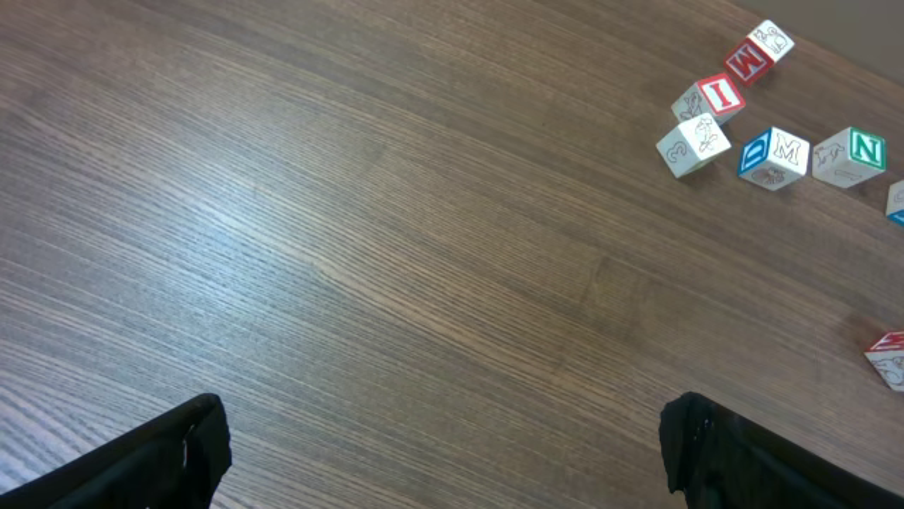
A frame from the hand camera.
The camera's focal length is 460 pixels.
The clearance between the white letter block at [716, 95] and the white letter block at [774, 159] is 2.2 centimeters.
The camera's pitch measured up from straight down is 19 degrees.
